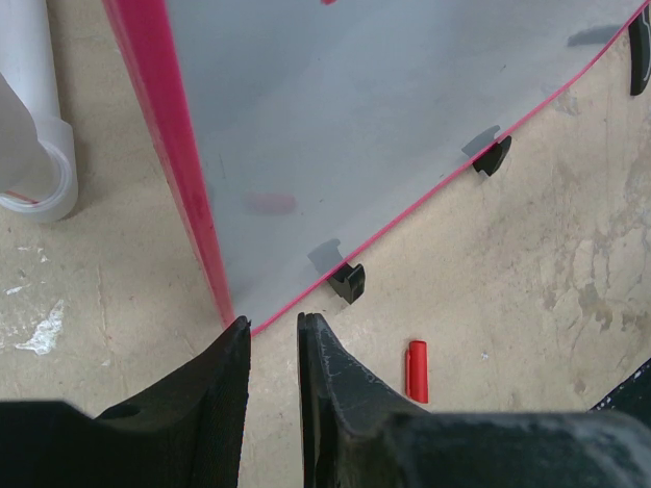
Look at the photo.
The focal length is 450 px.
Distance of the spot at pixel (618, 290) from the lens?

That's 40.7 centimetres.

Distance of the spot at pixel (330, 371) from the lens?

That's 9.4 centimetres.

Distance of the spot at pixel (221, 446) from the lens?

That's 7.3 centimetres.

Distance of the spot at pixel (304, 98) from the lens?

That's 10.2 centimetres.

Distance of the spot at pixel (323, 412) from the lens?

That's 7.2 centimetres.

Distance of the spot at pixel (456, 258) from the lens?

That's 33.6 centimetres.

